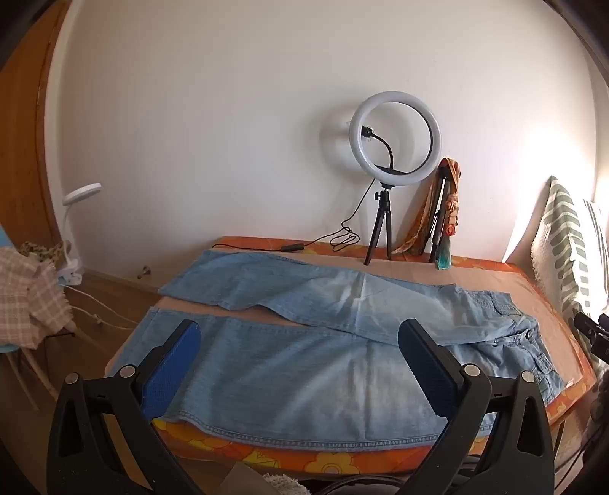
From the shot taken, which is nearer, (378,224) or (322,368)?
(322,368)

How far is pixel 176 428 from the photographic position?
8.88 inches

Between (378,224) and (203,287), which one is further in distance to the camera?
(378,224)

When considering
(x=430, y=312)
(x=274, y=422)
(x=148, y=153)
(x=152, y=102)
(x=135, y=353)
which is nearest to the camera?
(x=274, y=422)

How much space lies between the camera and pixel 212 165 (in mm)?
694

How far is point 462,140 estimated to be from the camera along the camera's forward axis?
54.1 centimetres

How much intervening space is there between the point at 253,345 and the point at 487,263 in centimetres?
85.3

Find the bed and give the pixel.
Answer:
(343,461)

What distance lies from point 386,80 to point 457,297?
621 mm

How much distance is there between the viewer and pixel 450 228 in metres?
0.578

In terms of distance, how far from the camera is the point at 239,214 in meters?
0.767

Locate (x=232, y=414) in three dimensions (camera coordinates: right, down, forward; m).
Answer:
(-0.098, 0.231, 0.265)

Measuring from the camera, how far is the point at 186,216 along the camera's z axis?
2.612 ft

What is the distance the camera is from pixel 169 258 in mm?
902

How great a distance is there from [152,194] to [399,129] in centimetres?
90.0

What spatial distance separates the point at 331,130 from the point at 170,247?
76.6cm

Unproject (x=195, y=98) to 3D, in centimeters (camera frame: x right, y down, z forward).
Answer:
(-34.6, -50.4, 58.3)

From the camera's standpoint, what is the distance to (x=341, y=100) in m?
0.556
